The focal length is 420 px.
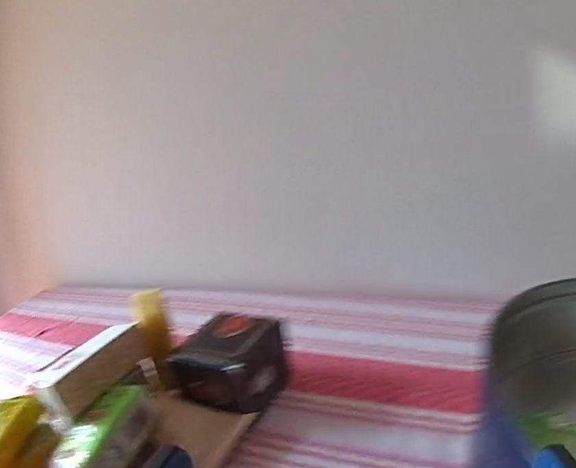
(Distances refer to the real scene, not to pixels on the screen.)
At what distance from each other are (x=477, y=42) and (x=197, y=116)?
11.22 inches

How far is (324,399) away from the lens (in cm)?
25.8

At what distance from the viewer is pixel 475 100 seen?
32.5cm

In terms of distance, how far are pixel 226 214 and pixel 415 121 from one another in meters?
0.22

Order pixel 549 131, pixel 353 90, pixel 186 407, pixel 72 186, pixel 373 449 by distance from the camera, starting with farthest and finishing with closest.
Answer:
pixel 72 186, pixel 353 90, pixel 549 131, pixel 186 407, pixel 373 449

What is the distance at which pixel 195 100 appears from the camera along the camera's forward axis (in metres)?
0.43

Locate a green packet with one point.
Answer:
[551, 434]

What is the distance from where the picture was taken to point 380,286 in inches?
15.99

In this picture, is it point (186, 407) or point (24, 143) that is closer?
point (186, 407)

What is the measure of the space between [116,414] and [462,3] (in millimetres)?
400

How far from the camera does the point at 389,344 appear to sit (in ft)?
1.04

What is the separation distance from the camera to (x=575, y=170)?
30.2 centimetres

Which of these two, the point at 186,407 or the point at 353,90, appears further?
the point at 353,90

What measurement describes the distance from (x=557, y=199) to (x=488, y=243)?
78mm

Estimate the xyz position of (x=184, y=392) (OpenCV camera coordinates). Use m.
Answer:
(-0.069, 0.098, 0.249)

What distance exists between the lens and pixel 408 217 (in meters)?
0.38

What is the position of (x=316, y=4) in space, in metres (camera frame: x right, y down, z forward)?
(0.016, -0.221, 0.356)

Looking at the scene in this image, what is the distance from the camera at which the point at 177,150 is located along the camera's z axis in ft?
1.50
